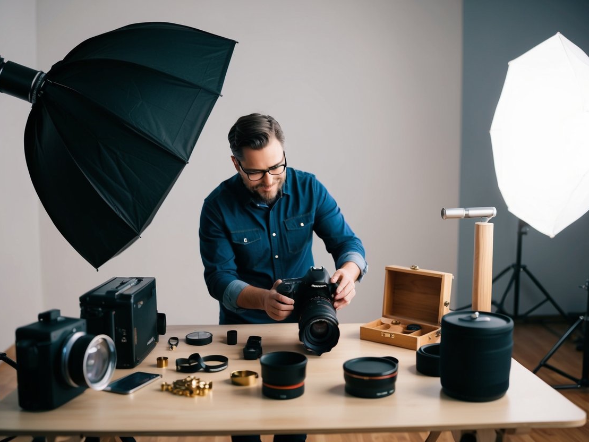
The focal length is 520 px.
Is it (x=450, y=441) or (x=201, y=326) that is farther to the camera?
(x=450, y=441)

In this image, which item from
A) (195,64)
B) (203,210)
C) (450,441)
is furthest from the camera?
(450,441)

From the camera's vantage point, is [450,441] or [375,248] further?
[375,248]

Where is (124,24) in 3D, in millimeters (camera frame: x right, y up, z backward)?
(-1097, 1266, -3352)

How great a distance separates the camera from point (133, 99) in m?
1.40

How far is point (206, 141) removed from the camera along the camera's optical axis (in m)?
3.46

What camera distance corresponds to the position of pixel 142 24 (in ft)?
4.94

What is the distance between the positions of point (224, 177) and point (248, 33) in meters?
0.95

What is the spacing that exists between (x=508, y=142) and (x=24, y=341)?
1.79 meters

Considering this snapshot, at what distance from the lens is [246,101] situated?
3.46 meters

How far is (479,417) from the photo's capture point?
1.08 metres

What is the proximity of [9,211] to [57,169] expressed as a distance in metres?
2.04

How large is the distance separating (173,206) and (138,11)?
127 centimetres

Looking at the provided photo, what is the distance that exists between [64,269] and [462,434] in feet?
9.74

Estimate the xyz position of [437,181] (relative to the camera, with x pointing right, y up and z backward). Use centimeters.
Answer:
(100, 27, -366)

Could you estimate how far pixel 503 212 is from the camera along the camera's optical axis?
381 centimetres

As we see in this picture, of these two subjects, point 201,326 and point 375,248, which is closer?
point 201,326

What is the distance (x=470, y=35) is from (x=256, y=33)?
151 centimetres

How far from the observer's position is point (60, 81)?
1.41m

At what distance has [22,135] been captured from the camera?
330 cm

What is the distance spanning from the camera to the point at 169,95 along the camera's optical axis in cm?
145

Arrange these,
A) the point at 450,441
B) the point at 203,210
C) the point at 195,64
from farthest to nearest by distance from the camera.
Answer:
the point at 450,441 > the point at 203,210 > the point at 195,64

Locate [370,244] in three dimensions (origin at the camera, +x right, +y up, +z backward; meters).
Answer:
(0.53, -0.16, -3.65)
